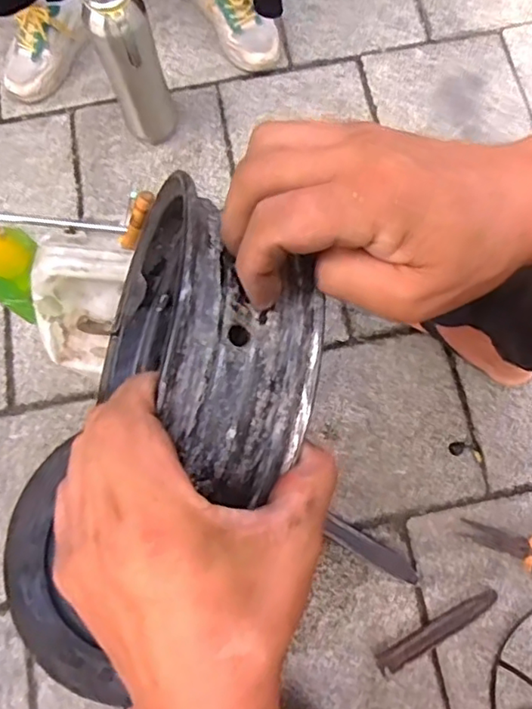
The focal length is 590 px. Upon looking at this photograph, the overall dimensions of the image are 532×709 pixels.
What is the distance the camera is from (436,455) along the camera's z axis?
808mm

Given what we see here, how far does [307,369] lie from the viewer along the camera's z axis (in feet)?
0.896

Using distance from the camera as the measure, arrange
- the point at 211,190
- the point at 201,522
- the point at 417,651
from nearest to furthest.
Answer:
the point at 201,522, the point at 417,651, the point at 211,190

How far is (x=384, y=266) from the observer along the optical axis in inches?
10.13

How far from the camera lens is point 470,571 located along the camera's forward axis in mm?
769

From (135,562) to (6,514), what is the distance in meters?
0.680

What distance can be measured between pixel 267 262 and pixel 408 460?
0.617 metres

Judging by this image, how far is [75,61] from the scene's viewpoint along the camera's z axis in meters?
0.971

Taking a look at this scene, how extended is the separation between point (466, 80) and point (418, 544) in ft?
2.435

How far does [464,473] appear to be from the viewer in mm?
799

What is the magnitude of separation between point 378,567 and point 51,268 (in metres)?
0.546

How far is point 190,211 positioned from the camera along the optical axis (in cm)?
27.5

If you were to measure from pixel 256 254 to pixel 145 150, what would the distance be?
77.8 cm

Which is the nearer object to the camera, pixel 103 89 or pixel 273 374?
pixel 273 374

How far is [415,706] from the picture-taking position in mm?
732

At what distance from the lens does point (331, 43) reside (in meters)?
0.990

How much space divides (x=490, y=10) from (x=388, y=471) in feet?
2.645

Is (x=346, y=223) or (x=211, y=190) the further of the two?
(x=211, y=190)

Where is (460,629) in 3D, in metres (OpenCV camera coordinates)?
(0.245, 0.345, 0.748)

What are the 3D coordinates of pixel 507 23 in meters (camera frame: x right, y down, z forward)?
(0.417, -0.573, 0.973)

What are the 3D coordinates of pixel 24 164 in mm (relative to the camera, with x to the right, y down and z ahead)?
(-390, -307, 953)

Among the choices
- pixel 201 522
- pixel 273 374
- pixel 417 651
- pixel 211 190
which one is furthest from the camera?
pixel 211 190

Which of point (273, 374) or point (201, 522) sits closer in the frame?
point (201, 522)
